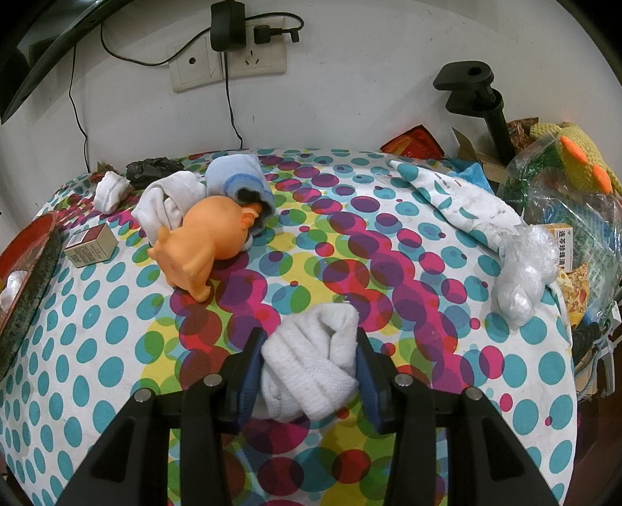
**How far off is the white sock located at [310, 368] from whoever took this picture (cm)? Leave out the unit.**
8.9

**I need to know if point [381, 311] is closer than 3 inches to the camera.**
no

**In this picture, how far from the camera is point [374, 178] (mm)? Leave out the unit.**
262

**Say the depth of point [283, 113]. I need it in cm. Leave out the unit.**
29.6

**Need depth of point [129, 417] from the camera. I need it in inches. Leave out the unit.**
1.8

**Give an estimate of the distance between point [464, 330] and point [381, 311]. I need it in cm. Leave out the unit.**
5.9

